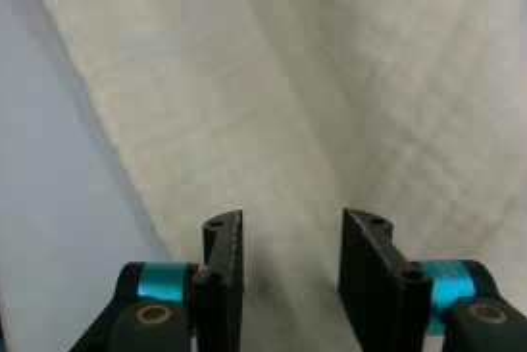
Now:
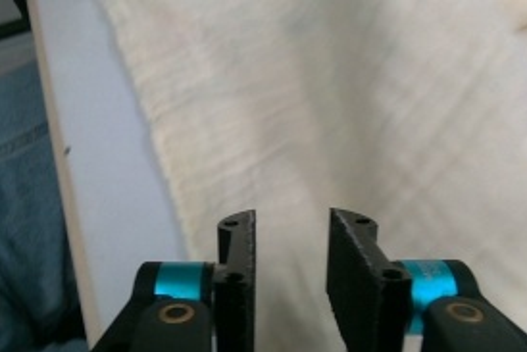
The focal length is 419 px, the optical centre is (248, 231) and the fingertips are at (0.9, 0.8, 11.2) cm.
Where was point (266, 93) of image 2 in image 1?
[223, 47]
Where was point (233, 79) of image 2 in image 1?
[183, 32]
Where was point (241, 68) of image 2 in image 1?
[191, 19]
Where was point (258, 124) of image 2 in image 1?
[219, 82]
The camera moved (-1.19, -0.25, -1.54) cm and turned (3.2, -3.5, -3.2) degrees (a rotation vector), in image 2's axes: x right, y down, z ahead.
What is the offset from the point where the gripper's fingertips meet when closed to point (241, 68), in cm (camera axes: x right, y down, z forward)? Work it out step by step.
Same point in image 1: (191, 19)
Lens distortion: small
Corrected for the turn = (191, 19) rotated by (-3.2, 3.5, 3.2) degrees = (229, 47)
Parallax in y = 47 − 68 = -21 px
Pixels from centre = 47 − 231 = -184 px
Depth = (focal length × move down − pixels from centre × move ahead) ÷ parallax = (419 × (-0.25) − (-184) × (-1.54)) ÷ (-21) = (-104.75 − 283.36) ÷ (-21) = -388.11 ÷ (-21) = 18.5 cm
Right of the camera = (x − centre x) × depth ÷ focal length = (241 − 248) × 18.5 ÷ 419 = -0.3 cm
Down from the camera = (y − centre y) × depth ÷ focal length = (68 − 231) × 18.5 ÷ 419 = -7.2 cm
Offset = (right, down, depth) − fingertips = (-0.3, -7.2, 18.5) − (0.9, 0.8, 11.2) = (-1.2, -8.0, 7.3) cm
Between the fingers? no
